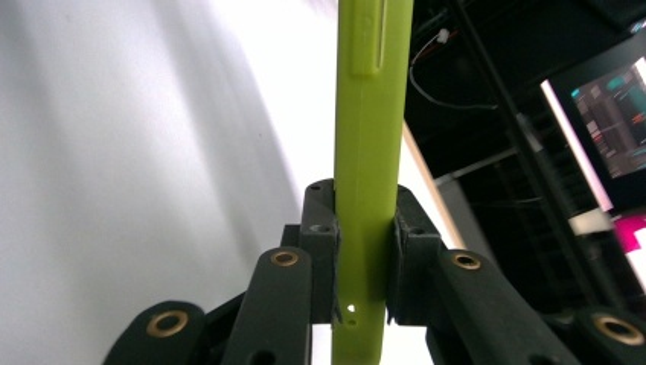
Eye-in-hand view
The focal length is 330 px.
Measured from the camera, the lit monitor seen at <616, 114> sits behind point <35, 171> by 114.5 cm.
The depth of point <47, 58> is 12.8 cm.
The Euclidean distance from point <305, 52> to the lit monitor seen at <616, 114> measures 149.9 cm.
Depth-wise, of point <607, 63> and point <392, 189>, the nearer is point <392, 189>.
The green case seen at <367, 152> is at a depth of 7.9 cm.
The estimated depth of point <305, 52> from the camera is 29.6 cm.
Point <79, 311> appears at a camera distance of 10.5 cm.
